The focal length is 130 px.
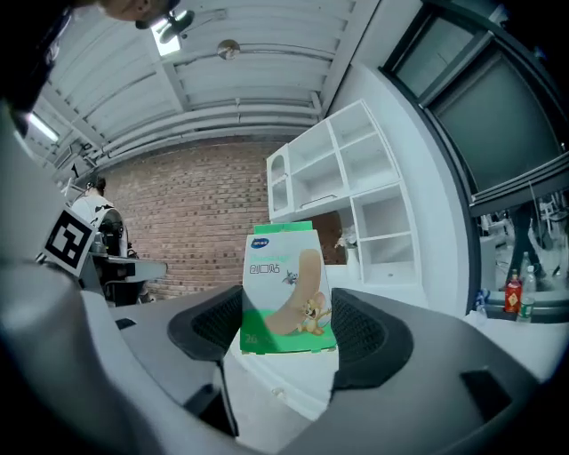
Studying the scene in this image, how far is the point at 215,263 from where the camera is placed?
1288 mm

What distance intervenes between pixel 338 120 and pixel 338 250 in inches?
49.70

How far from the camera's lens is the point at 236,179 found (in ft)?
4.864

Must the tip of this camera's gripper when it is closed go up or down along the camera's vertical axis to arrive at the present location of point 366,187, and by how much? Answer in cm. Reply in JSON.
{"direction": "up", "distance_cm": 24.7}

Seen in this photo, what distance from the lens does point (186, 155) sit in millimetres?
1468

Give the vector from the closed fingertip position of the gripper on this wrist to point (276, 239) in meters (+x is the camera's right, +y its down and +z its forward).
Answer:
(-0.001, -0.040, 0.007)

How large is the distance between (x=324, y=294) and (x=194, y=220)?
5.323 feet

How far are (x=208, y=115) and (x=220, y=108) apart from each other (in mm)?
170

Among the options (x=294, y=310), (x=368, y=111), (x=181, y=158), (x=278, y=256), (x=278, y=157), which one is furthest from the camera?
(x=181, y=158)

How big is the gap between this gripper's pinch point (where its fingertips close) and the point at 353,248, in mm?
821

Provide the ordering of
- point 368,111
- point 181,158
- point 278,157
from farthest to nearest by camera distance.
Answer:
point 181,158 > point 278,157 > point 368,111

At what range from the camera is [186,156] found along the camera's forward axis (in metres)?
1.462

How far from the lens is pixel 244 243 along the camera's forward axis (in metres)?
1.363

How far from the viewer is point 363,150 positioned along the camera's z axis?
0.755 m

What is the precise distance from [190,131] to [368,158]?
209.0 cm

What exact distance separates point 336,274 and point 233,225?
3.591 ft

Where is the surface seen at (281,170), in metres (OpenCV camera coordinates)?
(-0.032, -0.470, 1.130)

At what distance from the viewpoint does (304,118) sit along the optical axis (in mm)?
1428

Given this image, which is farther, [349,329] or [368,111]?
[368,111]

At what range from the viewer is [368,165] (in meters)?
0.829

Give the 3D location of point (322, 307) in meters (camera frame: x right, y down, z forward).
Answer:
(0.026, 0.058, 0.084)

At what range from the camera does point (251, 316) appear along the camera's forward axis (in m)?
0.083

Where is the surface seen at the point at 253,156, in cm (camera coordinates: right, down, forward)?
(-39.0, -84.1, 156.5)

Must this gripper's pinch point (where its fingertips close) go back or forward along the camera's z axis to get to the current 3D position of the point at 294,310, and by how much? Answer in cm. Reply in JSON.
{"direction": "back", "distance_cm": 2.2}

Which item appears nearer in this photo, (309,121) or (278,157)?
(278,157)

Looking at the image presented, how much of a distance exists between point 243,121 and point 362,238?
1.736 metres
